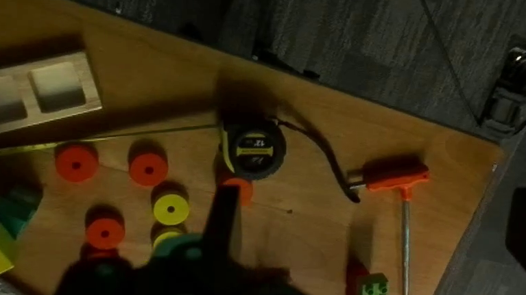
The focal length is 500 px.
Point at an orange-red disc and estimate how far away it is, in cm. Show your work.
Location: (77, 156)
Edge pixels: (77, 144), (77, 182)
Size in pixels = 182 - 144 = 38 px
True size ≈ 3.6 cm
Depth = focal length · true size / size in pixels = 500 · 3.6 / 38 = 47.4 cm
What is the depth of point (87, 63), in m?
0.445
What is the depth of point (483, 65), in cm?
158.8
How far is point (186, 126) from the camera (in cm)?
49.1
